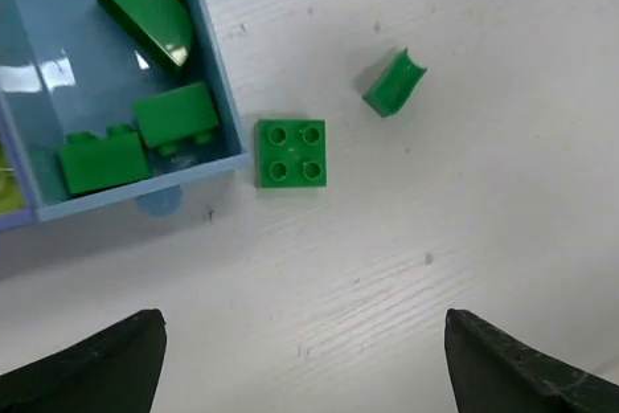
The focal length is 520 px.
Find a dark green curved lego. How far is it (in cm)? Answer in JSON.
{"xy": [398, 81], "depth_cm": 25.8}
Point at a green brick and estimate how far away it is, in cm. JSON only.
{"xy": [292, 144], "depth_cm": 24.1}
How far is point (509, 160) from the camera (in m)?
0.290
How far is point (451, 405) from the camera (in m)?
0.302
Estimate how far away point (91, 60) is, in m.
0.230
